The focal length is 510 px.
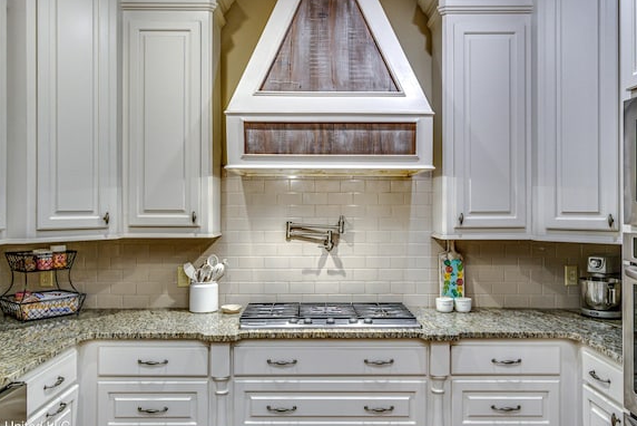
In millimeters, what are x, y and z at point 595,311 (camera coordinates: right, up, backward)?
(1407, -501, -2543)

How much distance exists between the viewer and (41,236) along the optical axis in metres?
2.21

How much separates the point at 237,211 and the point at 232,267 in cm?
32

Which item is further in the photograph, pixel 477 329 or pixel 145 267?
pixel 145 267

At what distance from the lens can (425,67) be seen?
9.29 ft

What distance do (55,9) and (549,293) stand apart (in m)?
2.86

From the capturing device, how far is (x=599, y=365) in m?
2.08

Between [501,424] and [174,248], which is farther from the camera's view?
[174,248]

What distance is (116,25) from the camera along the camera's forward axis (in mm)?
2500

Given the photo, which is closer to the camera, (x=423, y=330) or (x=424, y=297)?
(x=423, y=330)

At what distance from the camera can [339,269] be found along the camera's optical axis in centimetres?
286

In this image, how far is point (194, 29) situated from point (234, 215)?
998 mm

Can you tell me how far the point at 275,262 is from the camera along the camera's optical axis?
2866mm

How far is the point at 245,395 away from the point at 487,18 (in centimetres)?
218

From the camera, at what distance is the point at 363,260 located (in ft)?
9.38

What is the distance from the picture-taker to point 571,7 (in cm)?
234

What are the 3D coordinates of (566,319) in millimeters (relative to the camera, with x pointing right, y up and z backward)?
(1259, -540, -2545)

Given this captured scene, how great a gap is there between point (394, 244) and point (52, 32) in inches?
77.5

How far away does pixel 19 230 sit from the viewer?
2.14m

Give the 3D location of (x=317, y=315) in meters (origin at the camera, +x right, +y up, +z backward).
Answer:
(0.00, -0.51, -2.53)

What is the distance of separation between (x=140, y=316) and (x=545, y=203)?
212 centimetres
